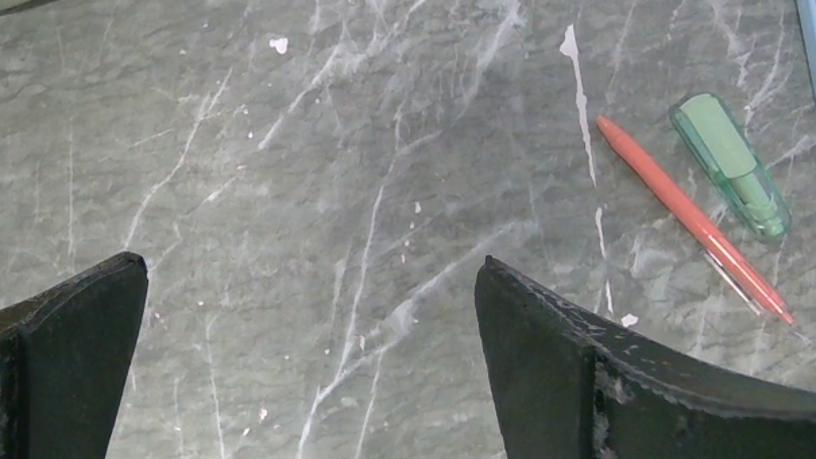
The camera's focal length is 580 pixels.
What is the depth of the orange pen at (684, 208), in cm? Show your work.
Actual size ≈ 14.4 cm
Edge pixels: (598, 116), (790, 323)
Apparent size = √((790 - 598)² + (323 - 116)²) = 282 px
Distance from the camera = focal length · actual size / apparent size = 580 · 14.4 / 282 = 29.6 cm
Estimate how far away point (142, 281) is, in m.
0.148
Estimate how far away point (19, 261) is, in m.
0.356
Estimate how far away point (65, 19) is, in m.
0.392
